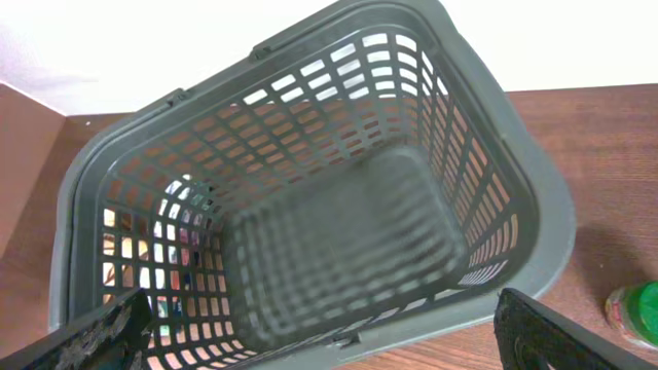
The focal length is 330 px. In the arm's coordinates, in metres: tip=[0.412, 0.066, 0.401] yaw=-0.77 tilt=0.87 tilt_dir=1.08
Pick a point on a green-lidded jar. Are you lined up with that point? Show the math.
Green-lidded jar: at (631, 303)
Going straight down, the gripper lands at: (393, 316)
Offset right in the picture: about 0.214 m
Offset up in the picture: about 0.015 m
Picture right, in the arm's axes = (cos(yaw), sin(yaw)) = (cos(-0.77), sin(-0.77)) = (0.718, -0.696)
Picture up, in the arm's axes = (-sin(yaw), cos(yaw)) = (0.696, 0.718)
Move = offset right * picture right + offset up * picture up = 0.214 * (0.718, -0.696) + 0.015 * (0.696, 0.718) = (0.164, -0.138) m
Goal = tip + move = (0.412, 0.066) + (0.164, -0.138) = (0.576, -0.072) m
Distance to move = sqrt(0.164^2 + (-0.138)^2) = 0.214 m
Lined up (within 0.02 m)? 0.214 >= 0.02, so no
